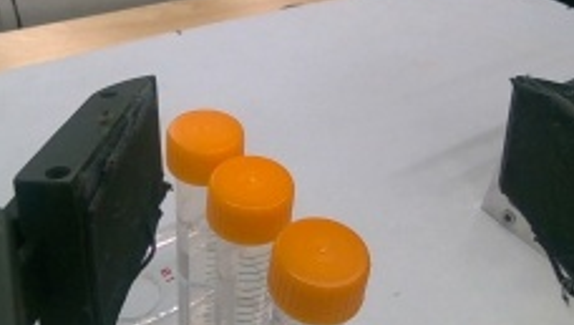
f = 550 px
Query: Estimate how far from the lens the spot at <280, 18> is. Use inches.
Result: 19 in
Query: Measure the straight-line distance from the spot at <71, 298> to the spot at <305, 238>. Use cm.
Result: 5 cm
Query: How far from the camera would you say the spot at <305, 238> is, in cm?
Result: 12 cm
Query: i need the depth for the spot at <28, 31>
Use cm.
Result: 47 cm
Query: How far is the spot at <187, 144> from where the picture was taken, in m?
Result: 0.14 m
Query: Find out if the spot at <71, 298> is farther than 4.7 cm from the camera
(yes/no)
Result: yes
